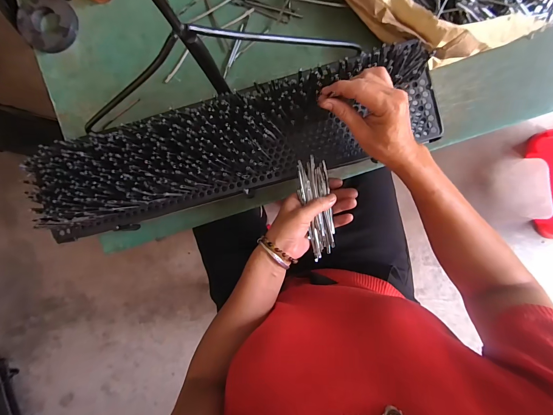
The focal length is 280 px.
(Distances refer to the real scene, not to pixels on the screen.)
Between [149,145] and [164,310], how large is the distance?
38.50 inches

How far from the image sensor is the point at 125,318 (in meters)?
1.165

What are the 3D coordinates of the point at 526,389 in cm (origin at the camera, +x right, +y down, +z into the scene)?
(19.4, 14.2, 21.9)

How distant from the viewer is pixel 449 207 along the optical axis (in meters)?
0.335

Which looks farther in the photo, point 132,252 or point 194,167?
point 132,252

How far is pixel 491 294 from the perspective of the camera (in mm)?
341

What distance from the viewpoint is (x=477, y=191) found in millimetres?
1082

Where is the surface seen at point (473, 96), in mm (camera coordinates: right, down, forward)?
(333, -187, 474)

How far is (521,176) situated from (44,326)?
2062 millimetres

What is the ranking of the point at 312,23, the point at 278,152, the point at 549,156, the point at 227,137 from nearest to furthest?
1. the point at 227,137
2. the point at 278,152
3. the point at 312,23
4. the point at 549,156

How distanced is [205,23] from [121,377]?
1.423m

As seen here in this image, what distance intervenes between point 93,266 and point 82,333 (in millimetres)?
346

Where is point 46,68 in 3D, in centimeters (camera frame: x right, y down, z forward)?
(-42.1, -25.6, 51.5)

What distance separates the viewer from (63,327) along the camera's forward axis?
1.254 metres

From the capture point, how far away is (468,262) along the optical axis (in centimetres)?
35.0

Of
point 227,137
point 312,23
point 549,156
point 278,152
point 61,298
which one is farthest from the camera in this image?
point 61,298

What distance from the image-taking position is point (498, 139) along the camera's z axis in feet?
3.416

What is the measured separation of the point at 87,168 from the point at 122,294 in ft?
3.198

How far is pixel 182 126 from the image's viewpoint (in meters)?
0.377

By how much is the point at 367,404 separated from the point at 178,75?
0.537 metres

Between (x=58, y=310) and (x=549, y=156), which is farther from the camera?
(x=58, y=310)

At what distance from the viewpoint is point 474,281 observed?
35.5 cm

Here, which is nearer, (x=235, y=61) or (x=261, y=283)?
(x=261, y=283)
